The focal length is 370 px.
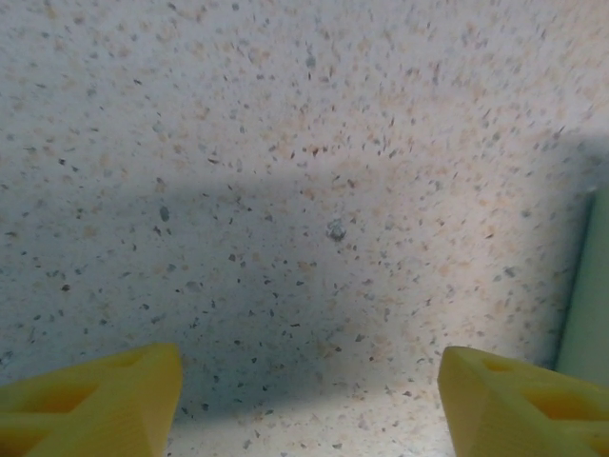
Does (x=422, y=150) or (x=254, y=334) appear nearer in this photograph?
(x=254, y=334)

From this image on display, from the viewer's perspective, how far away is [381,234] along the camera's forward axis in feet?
0.473

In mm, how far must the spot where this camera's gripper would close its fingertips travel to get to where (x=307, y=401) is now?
46

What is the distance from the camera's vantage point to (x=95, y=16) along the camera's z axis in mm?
145

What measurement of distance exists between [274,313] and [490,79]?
138 millimetres

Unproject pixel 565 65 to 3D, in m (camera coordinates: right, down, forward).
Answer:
(0.121, -0.075, 0.170)

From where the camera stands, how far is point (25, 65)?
138mm

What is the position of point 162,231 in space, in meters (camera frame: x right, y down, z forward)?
(-0.051, 0.001, 0.134)

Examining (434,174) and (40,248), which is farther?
(434,174)

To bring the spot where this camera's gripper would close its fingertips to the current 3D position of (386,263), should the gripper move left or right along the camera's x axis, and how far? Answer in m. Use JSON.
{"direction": "right", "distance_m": 0.030}

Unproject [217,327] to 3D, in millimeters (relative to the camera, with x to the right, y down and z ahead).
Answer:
(-31, 35, 130)

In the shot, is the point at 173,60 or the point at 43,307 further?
the point at 173,60

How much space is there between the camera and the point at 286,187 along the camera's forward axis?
14.3cm

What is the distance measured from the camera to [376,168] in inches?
5.86

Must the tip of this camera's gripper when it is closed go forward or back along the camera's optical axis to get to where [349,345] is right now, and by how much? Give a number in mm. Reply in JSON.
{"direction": "forward", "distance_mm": 42}

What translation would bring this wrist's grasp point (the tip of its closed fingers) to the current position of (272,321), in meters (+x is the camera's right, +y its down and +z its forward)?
(-0.013, -0.001, 0.040)

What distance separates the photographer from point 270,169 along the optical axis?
0.470 ft

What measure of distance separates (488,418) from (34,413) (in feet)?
0.262

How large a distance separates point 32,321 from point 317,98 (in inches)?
5.16

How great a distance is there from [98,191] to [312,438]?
11.6 cm

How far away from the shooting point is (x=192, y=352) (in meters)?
0.128

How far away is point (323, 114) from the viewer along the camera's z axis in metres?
0.150

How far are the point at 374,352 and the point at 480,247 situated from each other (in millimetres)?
60

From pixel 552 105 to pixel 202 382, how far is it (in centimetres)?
18.7

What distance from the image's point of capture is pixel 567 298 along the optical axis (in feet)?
0.491
